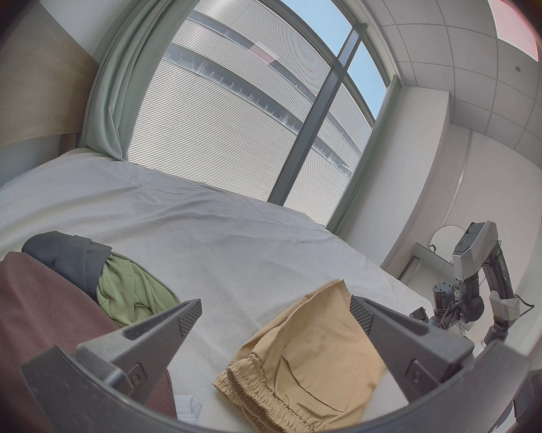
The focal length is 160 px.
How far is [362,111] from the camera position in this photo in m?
1.793

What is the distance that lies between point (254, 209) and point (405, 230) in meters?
1.994

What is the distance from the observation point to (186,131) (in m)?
0.908

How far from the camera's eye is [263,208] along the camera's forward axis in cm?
108.8

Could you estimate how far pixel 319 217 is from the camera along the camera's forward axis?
6.632ft

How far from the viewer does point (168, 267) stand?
0.260 meters

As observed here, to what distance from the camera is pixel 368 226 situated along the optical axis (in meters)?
1.890

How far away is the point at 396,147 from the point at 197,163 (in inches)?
93.40

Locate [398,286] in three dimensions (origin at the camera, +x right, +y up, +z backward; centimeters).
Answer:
(78.1, -42.2, -75.9)

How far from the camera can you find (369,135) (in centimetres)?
189.6

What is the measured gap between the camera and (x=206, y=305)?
0.753 feet

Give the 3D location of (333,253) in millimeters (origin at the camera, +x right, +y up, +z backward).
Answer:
(346, -202, -829)

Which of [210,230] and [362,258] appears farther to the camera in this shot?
[362,258]

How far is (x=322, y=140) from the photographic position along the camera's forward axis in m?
1.547

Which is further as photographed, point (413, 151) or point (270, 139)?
point (413, 151)

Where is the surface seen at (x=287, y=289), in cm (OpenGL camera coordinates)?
(4.1, -18.1, -37.1)

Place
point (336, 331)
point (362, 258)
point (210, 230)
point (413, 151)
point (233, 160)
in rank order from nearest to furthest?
point (336, 331) → point (210, 230) → point (362, 258) → point (233, 160) → point (413, 151)

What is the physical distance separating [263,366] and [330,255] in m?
0.707

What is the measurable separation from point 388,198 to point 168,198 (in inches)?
88.76

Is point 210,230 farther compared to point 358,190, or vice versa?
point 358,190

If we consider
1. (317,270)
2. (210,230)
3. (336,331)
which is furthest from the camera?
(317,270)

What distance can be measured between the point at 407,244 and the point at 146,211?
2.841m

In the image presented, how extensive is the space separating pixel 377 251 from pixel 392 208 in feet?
1.911
